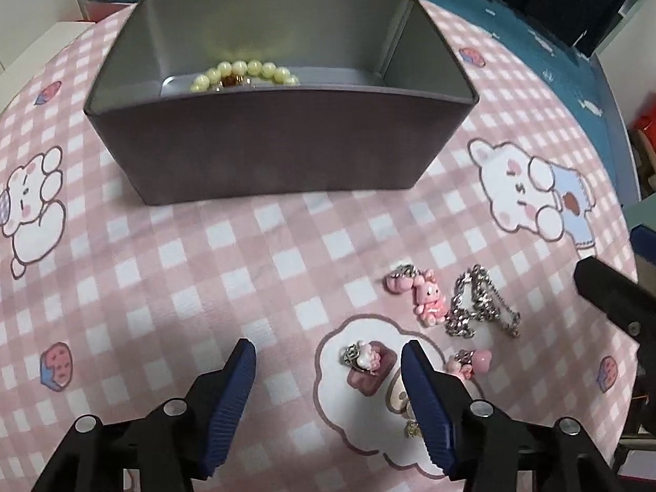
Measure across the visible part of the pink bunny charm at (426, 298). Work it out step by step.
True size ≈ 2.5 cm
Edge pixels: (415, 275), (439, 323)
Size in the image = √((439 − 415)² + (323 − 275)²) = 54 px
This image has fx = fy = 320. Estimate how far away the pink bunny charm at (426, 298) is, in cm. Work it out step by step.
Depth = focal length × true size ÷ size in the image = 320 × 2.5 ÷ 54 = 14.8 cm
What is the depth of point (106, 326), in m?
0.12
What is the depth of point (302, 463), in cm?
11.6
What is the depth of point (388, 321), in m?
0.14
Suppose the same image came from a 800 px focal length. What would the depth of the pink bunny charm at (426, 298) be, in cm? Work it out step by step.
Depth = focal length × true size ÷ size in the image = 800 × 2.5 ÷ 54 = 37.0 cm
